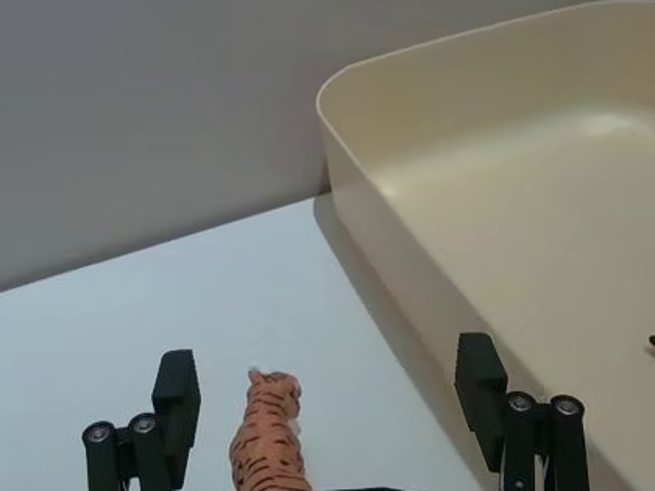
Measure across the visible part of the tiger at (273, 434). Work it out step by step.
True size ≈ 2.3 cm
Edge pixels: (232, 439), (299, 432)
Apparent size = √((299 - 232)² + (439 - 432)²) = 67 px
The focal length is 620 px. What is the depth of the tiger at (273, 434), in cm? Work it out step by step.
Depth = focal length · true size / apparent size = 620 · 2.3 / 67 = 21.3 cm
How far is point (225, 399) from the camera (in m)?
0.28
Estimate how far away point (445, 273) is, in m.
0.22
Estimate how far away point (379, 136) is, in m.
0.37
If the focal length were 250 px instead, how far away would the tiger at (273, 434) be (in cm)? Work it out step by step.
Depth = focal length · true size / apparent size = 250 · 2.3 / 67 = 8.6 cm
